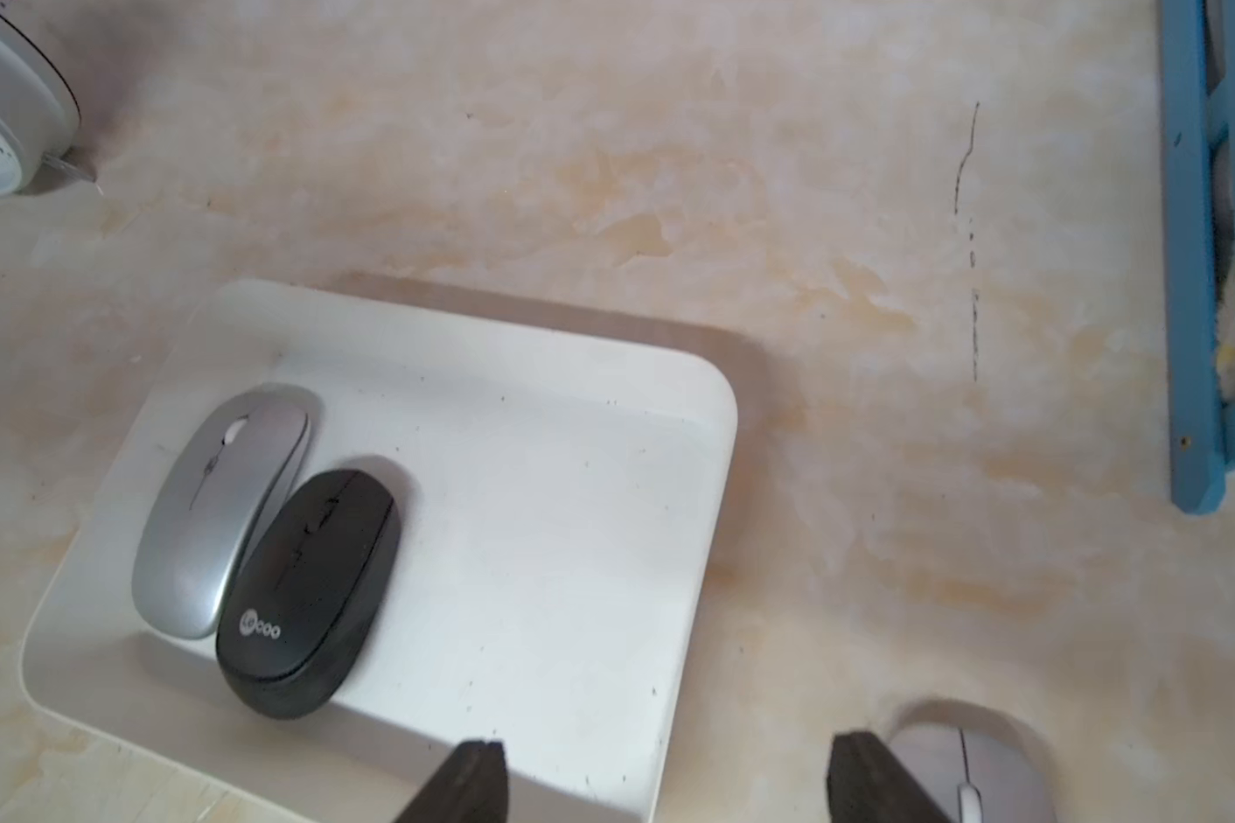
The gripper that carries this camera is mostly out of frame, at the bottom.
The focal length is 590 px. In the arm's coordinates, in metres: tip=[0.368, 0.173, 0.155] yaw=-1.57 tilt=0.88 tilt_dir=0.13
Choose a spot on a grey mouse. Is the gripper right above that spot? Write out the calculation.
Grey mouse: at (983, 783)
Spot straight below the gripper: (715, 752)
Gap right in the picture ≈ 0.089 m
Gap up in the picture ≈ -0.007 m
Picture right, in the arm's axes = (cos(yaw), sin(yaw)) = (cos(-1.57), sin(-1.57)) = (0.001, -1.000)
Picture up, in the arm's axes = (-sin(yaw), cos(yaw)) = (1.000, 0.001)
Move = gap right × picture right + gap up × picture up = 0.089 × (0.001, -1.000) + (-0.007) × (1.000, 0.001) = (-0.007, -0.089) m
New position = tip + move = (0.368, 0.173) + (-0.007, -0.089) = (0.361, 0.084) m
Distance to move = √((-0.007)² + (-0.089)²) = 0.089 m
Lined up (within 0.02 m)? 0.089 ≥ 0.02, so no
